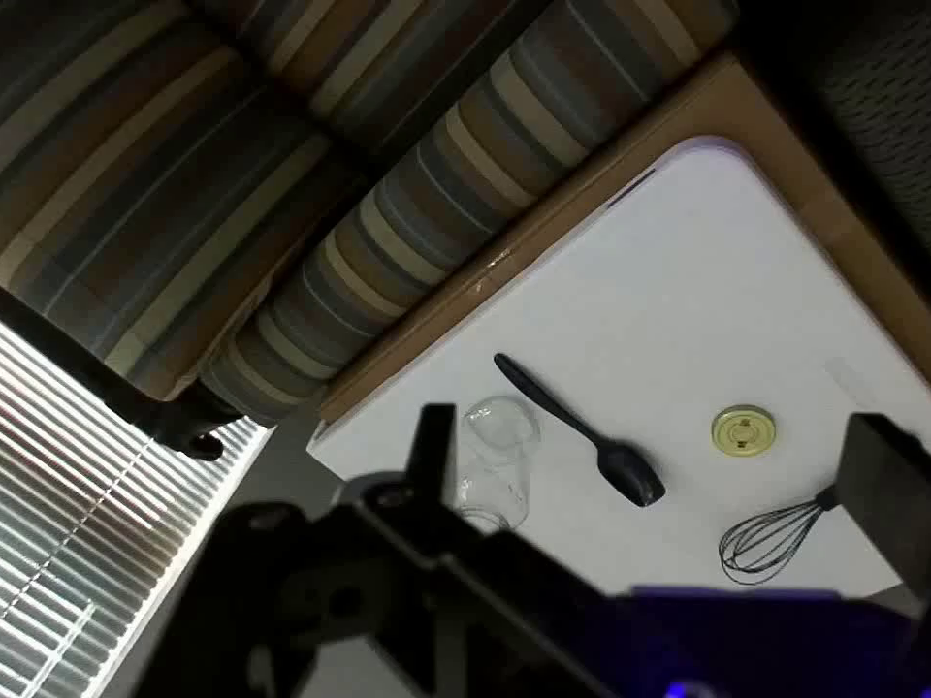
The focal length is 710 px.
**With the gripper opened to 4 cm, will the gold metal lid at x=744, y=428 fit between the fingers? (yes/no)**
No.

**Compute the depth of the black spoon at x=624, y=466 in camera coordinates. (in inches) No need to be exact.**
32 in.

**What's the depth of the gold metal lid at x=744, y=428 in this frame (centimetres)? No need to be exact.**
77 cm.

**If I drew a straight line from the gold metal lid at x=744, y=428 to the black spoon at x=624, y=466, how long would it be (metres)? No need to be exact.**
0.14 m.

